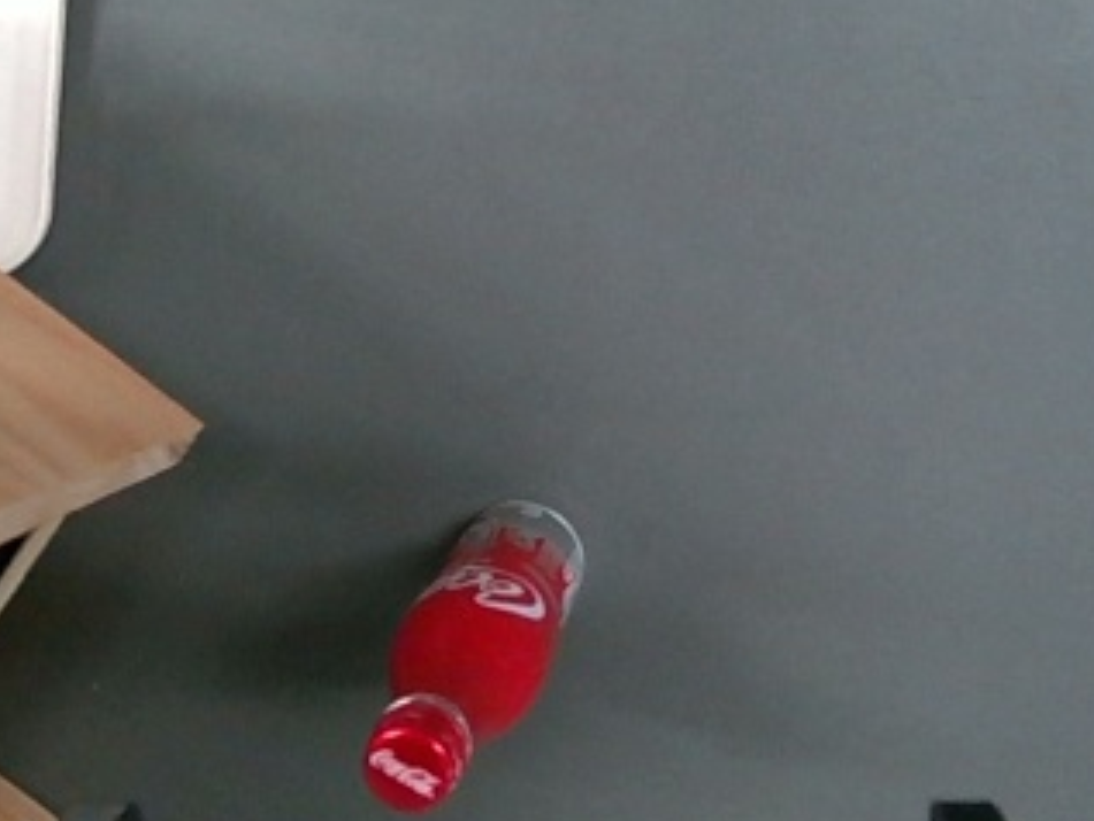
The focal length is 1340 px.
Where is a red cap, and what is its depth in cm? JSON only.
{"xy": [426, 743], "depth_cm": 38.9}
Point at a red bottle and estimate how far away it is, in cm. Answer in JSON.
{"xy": [477, 632], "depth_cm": 43.8}
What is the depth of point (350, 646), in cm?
57.9
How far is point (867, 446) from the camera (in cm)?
54.1
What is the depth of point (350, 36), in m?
0.53
